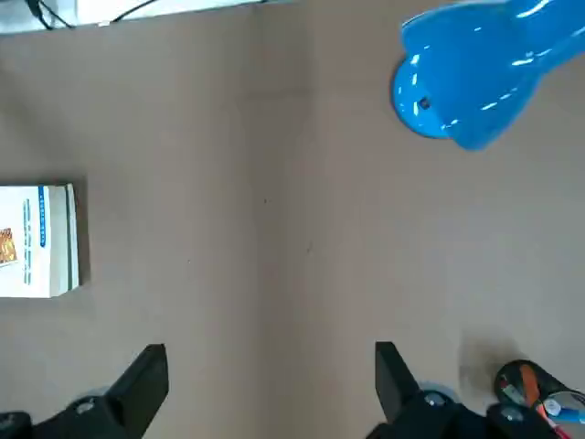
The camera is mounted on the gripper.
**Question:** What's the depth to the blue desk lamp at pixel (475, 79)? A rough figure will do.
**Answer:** 23 cm.

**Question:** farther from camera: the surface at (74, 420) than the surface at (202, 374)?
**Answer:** No.

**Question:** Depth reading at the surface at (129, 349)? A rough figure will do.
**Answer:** 57 cm.

